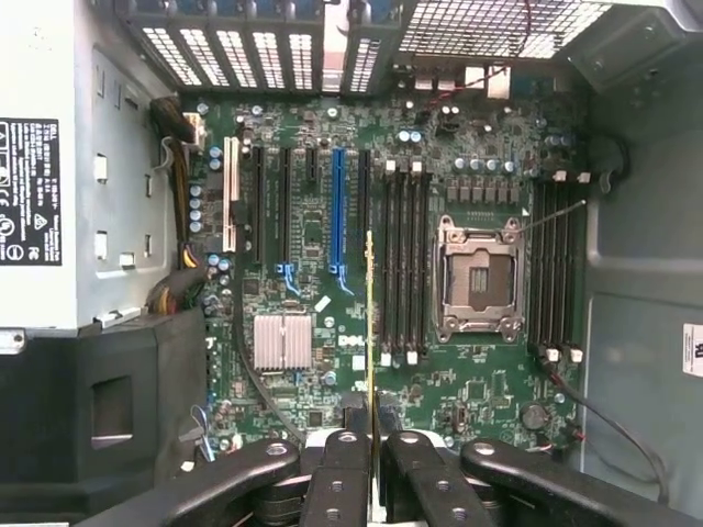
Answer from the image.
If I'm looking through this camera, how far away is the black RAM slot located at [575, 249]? Depth: 36.2 centimetres.
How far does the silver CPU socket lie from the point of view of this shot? 35.5 centimetres or so.
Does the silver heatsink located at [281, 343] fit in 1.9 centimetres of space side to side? no
